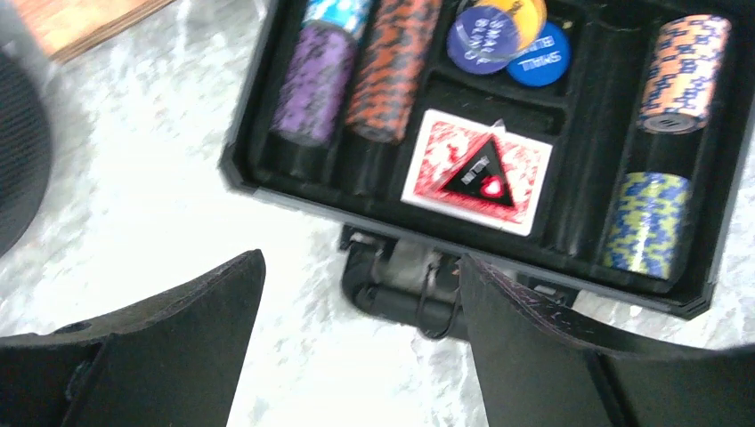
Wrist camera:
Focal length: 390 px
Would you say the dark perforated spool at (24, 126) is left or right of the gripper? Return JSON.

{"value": "left"}

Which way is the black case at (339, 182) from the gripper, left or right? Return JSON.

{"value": "left"}

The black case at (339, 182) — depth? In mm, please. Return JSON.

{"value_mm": 264}

